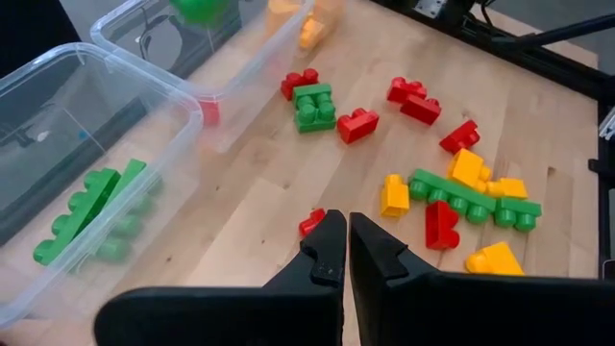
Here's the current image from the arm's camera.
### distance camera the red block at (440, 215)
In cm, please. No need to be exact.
Approx. 43 cm.

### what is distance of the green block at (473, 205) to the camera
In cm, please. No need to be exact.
Approx. 45 cm.

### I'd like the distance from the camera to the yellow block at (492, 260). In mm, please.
Approx. 404 mm.

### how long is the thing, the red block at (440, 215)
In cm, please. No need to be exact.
Approx. 7 cm.

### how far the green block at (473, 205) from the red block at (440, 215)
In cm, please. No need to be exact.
Approx. 6 cm.

